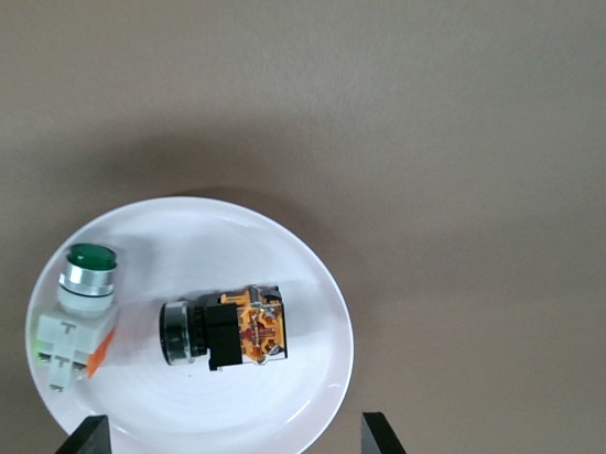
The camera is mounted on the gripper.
What is the remaining forward travel for the fingers to reach the switch at (226, 328)? Reply in plain English.
Answer: It's 68 mm.
How far left/right must the TCP travel to sit in line with the switch at (226, 328)? Reply in plain English.
Answer: I'd say 8 mm left.
How much up-down offset separates the switch at (226, 328) from the TCP's approach line in the tool frame? Reply in plain English.
Answer: The switch at (226, 328) is 18 mm up.
